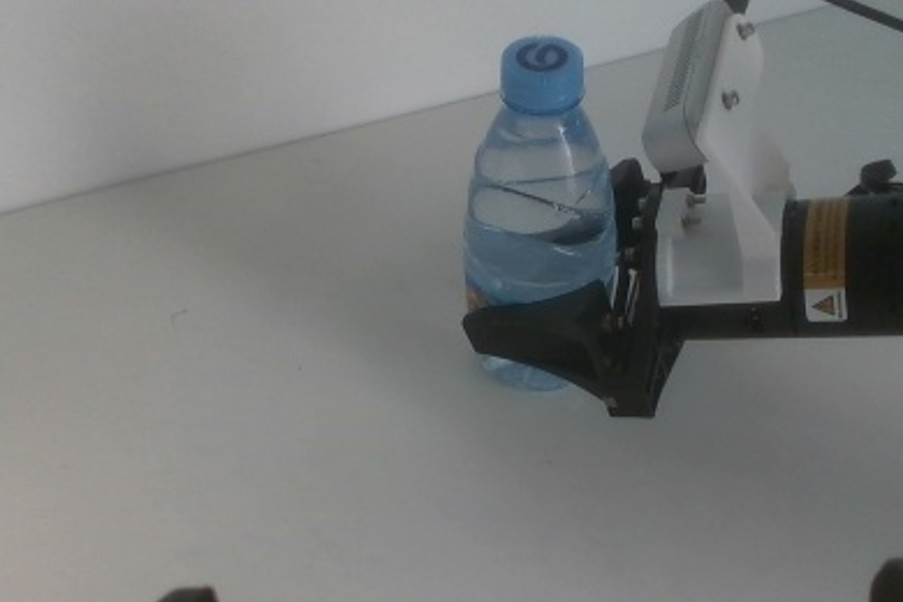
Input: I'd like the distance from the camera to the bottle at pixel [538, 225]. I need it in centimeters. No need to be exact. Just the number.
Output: 41
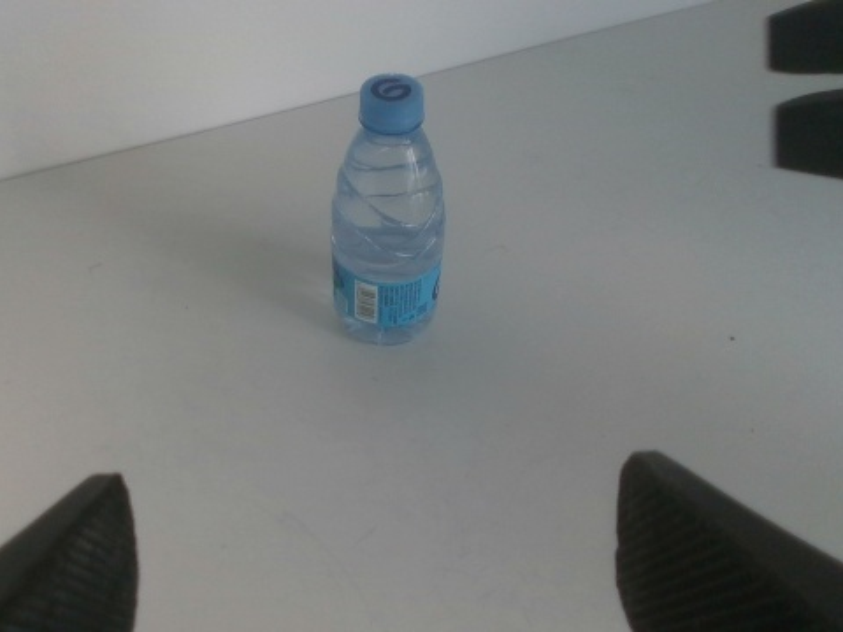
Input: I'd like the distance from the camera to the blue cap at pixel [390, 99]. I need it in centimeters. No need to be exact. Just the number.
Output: 38
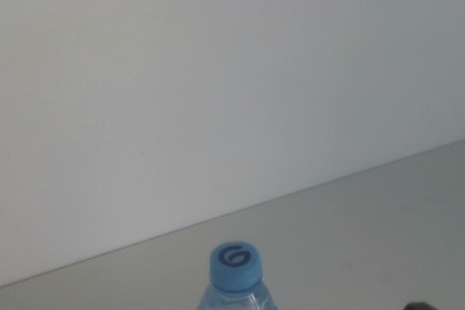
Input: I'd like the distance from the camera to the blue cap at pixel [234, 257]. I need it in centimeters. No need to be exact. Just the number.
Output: 32
